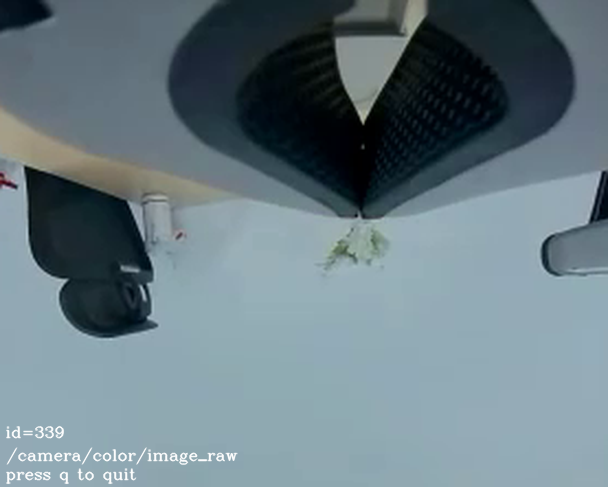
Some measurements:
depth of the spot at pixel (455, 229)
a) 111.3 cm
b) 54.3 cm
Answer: a)
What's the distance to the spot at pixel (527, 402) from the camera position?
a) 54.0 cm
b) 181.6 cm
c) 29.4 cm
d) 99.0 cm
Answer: d)
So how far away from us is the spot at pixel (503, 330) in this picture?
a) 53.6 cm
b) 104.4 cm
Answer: b)
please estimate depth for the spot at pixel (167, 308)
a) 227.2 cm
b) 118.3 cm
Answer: b)
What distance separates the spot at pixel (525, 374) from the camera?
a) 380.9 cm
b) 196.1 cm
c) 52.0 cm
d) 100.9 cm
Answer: d)
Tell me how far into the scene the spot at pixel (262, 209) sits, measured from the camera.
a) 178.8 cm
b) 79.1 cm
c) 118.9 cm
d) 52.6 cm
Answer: c)
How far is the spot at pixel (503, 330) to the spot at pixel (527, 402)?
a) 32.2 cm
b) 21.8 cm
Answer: a)
